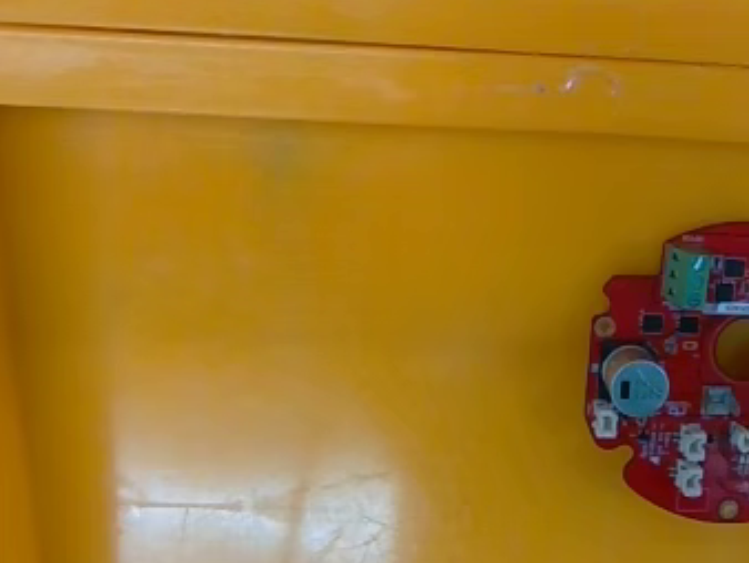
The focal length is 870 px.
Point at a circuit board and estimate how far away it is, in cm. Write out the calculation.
Pixel: (739, 371)
Endpoints: (733, 520), (748, 225)
Span in the image = sqrt((748 - 733)^2 + (520 - 225)^2) = 295 px
True span: about 8.9 cm
Distance = focal length * true span / span in the image = 870 * 8.9 / 295 = 26.2 cm
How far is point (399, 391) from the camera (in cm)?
25.9
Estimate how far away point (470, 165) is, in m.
0.239
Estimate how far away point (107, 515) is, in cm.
26.8
